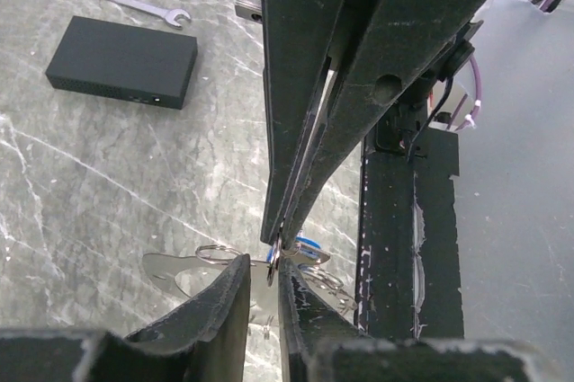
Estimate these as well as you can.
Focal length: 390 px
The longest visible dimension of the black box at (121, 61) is 16 cm.
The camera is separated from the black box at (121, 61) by 47 cm.
